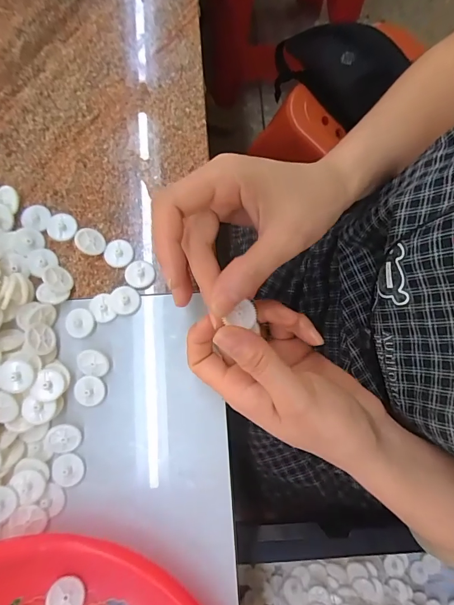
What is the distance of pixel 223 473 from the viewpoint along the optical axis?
256mm

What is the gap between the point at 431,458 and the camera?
22.8 centimetres

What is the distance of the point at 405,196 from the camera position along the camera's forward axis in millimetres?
236

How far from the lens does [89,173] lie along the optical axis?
28.9 centimetres

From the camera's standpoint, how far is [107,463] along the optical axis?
249mm

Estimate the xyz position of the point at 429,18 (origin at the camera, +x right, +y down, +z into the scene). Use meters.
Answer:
(0.705, -0.993, 1.284)

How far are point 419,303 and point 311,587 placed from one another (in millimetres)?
349

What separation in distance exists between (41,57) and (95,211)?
0.490 feet

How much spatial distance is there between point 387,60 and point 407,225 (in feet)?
1.52

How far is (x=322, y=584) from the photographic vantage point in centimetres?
40.0

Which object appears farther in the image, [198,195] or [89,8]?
[89,8]

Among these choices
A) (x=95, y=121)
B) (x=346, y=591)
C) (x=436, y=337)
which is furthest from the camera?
(x=346, y=591)

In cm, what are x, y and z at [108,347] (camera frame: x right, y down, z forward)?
(-8.6, 3.2, 26.3)

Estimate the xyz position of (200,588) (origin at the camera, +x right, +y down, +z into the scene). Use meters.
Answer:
(-0.017, 0.174, 0.225)

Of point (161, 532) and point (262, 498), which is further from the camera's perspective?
point (262, 498)

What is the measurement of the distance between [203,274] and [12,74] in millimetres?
259

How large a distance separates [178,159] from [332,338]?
213 mm

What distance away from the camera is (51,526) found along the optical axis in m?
0.24

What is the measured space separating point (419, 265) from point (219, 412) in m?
0.16

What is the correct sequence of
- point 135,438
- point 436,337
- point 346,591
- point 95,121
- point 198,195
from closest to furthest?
point 198,195 < point 436,337 < point 135,438 < point 95,121 < point 346,591

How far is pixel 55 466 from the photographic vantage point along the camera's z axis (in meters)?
0.25

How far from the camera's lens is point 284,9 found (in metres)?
1.21

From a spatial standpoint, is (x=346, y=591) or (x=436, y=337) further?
(x=346, y=591)
